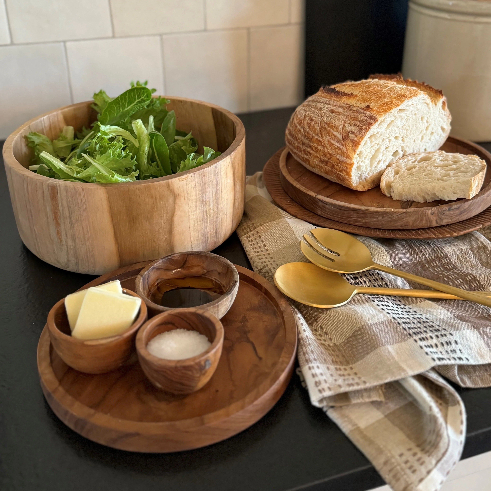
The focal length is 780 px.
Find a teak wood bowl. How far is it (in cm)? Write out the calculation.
Pixel: (128, 205)
Edges: (14, 215), (244, 179)
Apparent size = √((244 - 14)² + (215 - 179)²) = 233 px
Actual size ≈ 24.6 cm
Depth = focal length · actual size / apparent size = 780 · 24.6 / 233 = 82.4 cm
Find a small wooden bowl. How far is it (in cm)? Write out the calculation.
Pixel: (191, 277)
Edges: (134, 281), (237, 280)
Apparent size = √((237 - 134)² + (281 - 280)²) = 103 px
Actual size ≈ 10.5 cm
Depth = focal length · actual size / apparent size = 780 · 10.5 / 103 = 79.5 cm
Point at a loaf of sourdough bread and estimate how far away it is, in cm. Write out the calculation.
Pixel: (366, 127)
Edges: (288, 146), (446, 108)
Apparent size = √((446 - 288)² + (146 - 108)²) = 163 px
Actual size ≈ 20.3 cm
Depth = focal length · actual size / apparent size = 780 · 20.3 / 163 = 97.1 cm
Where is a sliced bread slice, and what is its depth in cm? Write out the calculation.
Pixel: (434, 177)
Edges: (380, 181), (485, 173)
Apparent size = √((485 - 380)² + (181 - 173)²) = 105 px
Actual size ≈ 12.6 cm
Depth = focal length · actual size / apparent size = 780 · 12.6 / 105 = 93.6 cm
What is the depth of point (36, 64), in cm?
114.3
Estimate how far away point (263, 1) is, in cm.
121.0
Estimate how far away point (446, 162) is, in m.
0.963
